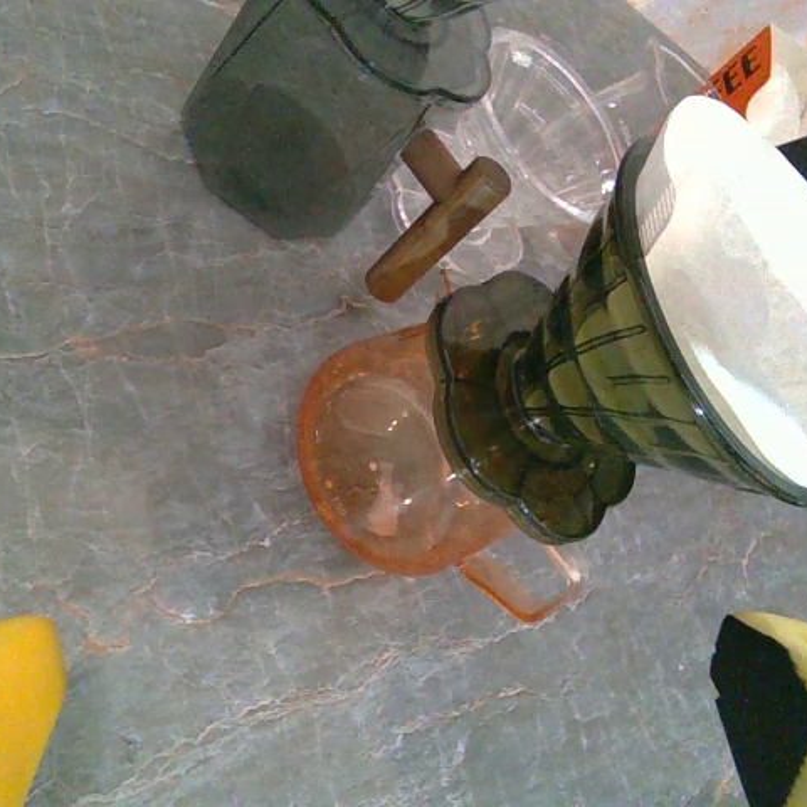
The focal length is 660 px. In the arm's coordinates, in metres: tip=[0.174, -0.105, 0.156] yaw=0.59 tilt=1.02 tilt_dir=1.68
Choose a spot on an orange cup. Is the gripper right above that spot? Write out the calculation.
Orange cup: at (385, 456)
Going straight down, the gripper lands at: (102, 671)
Error right in the image ≈ 0.106 m
Error up in the image ≈ 0.089 m
Image right, in the arm's axes = (cos(yaw), sin(yaw)) = (cos(0.59), sin(0.59)) = (0.831, 0.556)
Image up, in the arm's axes = (-sin(yaw), cos(yaw)) = (-0.556, 0.831)
Move = error right * image right + error up * image up = 0.106 * (0.831, 0.556) + 0.089 * (-0.556, 0.831) = (0.039, 0.133) m
New position = tip + move = (0.174, -0.105) + (0.039, 0.133) = (0.213, 0.028) m
Distance to move = sqrt(0.039^2 + 0.133^2) = 0.139 m
Lined up (within 0.02 m)? 0.139 >= 0.02, so no
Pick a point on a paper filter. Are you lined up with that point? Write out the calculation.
Paper filter: at (772, 320)
Going straight down, the gripper lands at: (102, 671)
Error right in the image ≈ 0.088 m
Error up in the image ≈ 0.070 m
Image right, in the arm's axes = (cos(yaw), sin(yaw)) = (cos(0.59), sin(0.59)) = (0.831, 0.556)
Image up, in the arm's axes = (-sin(yaw), cos(yaw)) = (-0.556, 0.831)
Move = error right * image right + error up * image up = 0.088 * (0.831, 0.556) + 0.070 * (-0.556, 0.831) = (0.034, 0.107) m
New position = tip + move = (0.174, -0.105) + (0.034, 0.107) = (0.208, 0.002) m
Distance to move = sqrt(0.034^2 + 0.107^2) = 0.112 m
Lined up (within 0.02 m)? 0.112 >= 0.02, so no
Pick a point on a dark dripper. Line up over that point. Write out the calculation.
Dark dripper: at (553, 421)
Going straight down, the gripper lands at: (102, 671)
Error right in the image ≈ 0.087 m
Error up in the image ≈ 0.067 m
Image right, in the arm's axes = (cos(yaw), sin(yaw)) = (cos(0.59), sin(0.59)) = (0.831, 0.556)
Image up, in the arm's axes = (-sin(yaw), cos(yaw)) = (-0.556, 0.831)
Move = error right * image right + error up * image up = 0.087 * (0.831, 0.556) + 0.067 * (-0.556, 0.831) = (0.035, 0.104) m
New position = tip + move = (0.174, -0.105) + (0.035, 0.104) = (0.209, -0.001) m
Distance to move = sqrt(0.035^2 + 0.104^2) = 0.110 m
Lined up to begin with (within 0.02 m)? 0.110 >= 0.02, so no
